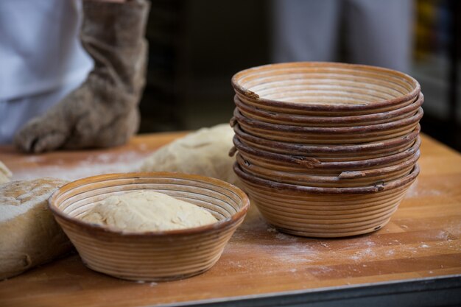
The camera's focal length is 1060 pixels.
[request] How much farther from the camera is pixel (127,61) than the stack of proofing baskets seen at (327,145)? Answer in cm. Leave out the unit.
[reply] 48
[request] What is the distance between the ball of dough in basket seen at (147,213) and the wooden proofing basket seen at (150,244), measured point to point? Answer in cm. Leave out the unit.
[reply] 6
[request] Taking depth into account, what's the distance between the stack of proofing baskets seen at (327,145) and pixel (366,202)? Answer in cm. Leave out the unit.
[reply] 9
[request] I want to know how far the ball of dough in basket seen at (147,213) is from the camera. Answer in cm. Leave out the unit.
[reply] 117
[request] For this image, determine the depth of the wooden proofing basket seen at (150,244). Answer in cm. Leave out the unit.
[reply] 113
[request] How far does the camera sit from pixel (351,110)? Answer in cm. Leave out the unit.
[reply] 121
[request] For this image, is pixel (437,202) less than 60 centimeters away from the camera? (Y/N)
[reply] N
